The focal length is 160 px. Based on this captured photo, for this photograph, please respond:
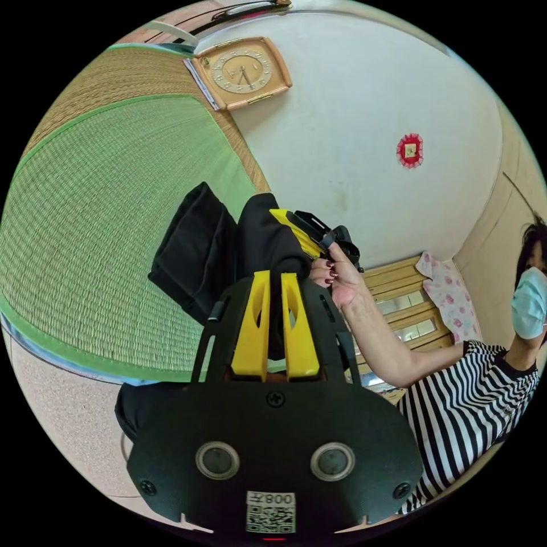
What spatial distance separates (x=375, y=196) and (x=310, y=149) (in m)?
0.699

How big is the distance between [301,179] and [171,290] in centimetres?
113.9

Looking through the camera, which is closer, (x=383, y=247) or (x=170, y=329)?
(x=170, y=329)

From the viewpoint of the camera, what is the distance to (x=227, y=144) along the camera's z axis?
0.513 metres

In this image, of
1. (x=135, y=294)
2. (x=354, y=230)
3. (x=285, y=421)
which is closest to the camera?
(x=285, y=421)

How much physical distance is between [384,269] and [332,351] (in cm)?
239.9

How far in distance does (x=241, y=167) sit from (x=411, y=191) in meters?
1.469

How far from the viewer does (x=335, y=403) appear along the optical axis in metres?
0.045

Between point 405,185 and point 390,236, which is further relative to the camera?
point 390,236

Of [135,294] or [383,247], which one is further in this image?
[383,247]

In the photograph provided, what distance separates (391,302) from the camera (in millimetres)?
1782

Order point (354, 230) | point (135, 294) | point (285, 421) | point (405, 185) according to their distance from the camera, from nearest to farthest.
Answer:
point (285, 421), point (135, 294), point (405, 185), point (354, 230)

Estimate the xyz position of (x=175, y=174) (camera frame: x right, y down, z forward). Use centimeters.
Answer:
(-21.5, -22.2, 25.5)

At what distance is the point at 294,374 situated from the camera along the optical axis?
0.203 feet

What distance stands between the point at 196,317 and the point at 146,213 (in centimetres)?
18.9

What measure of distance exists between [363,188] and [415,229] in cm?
102.7

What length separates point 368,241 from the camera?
1.610 metres

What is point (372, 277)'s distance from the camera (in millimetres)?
1975

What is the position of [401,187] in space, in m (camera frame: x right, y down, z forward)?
(1.086, -0.803, 1.010)

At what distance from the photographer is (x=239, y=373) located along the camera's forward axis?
6.2cm

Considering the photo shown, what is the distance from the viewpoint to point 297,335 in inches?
3.02

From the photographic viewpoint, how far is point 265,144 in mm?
782

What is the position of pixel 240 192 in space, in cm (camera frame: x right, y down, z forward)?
(-14.0, -33.5, 55.4)
